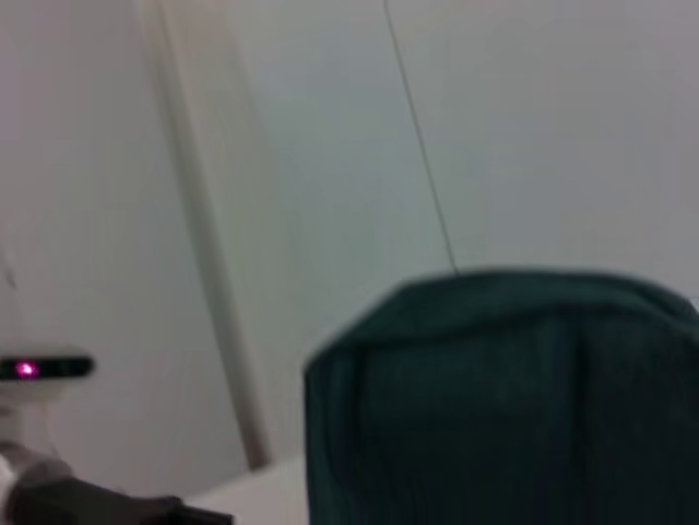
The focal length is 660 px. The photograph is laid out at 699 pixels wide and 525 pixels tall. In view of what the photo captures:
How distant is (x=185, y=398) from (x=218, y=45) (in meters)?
0.668

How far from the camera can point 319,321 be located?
3.349ft

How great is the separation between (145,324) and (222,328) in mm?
147

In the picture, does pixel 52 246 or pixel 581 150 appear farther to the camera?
pixel 52 246

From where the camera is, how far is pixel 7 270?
127.2 centimetres

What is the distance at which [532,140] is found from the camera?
624 mm

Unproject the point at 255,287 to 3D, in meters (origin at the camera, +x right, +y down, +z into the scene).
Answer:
(-0.185, 0.040, 1.197)

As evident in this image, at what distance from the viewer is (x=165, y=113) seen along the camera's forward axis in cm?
137.1

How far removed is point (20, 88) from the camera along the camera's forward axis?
4.327ft

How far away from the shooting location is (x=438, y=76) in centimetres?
70.0

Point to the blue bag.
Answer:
(513,404)

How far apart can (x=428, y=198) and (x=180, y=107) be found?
0.748 meters

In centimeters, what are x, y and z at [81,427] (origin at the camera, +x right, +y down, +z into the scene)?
(-52.0, 30.6, 126.0)

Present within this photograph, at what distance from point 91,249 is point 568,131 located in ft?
3.316

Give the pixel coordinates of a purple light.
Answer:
(24, 369)

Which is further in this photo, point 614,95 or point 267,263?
point 267,263

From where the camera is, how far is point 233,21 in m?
1.045

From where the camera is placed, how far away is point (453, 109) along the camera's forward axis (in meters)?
0.694

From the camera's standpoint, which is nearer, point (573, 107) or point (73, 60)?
point (573, 107)
